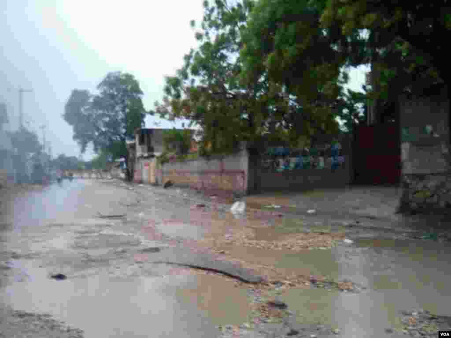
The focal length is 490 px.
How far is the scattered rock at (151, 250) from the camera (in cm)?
790.2
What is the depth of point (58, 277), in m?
6.11
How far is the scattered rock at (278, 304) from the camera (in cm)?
502.0
